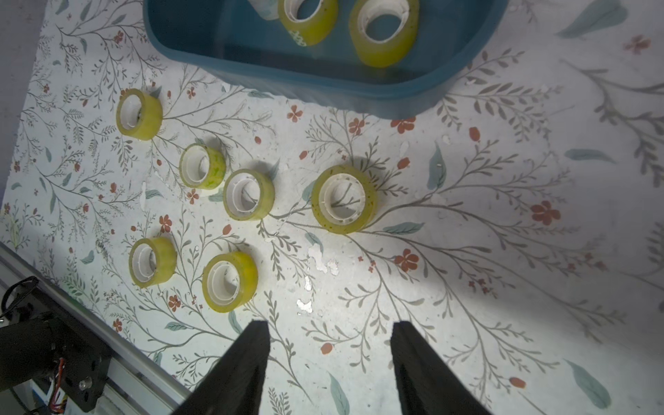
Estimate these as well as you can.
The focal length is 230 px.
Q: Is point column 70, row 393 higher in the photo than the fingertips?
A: no
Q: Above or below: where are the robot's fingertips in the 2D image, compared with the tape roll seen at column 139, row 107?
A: below
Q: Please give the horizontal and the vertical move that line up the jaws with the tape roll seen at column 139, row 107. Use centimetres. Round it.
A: 22 to the left, 6 up
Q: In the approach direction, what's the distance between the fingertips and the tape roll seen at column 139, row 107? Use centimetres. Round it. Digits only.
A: 22
